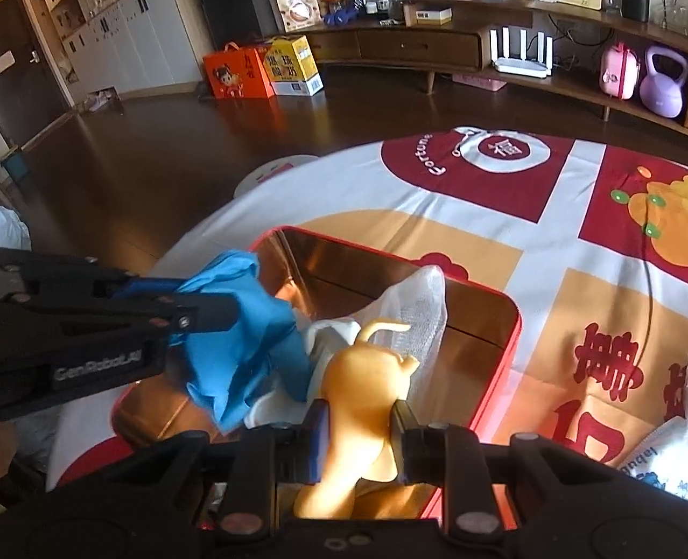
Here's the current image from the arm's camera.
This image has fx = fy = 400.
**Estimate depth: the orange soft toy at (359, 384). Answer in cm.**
about 13.8 centimetres

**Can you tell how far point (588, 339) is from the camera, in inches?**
about 9.6 inches

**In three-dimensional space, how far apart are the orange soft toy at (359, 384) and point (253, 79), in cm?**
about 226.6 centimetres

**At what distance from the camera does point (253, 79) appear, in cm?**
about 201.7 centimetres

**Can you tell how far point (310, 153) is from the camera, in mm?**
about 1538 millimetres

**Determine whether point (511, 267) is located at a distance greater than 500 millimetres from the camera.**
nope

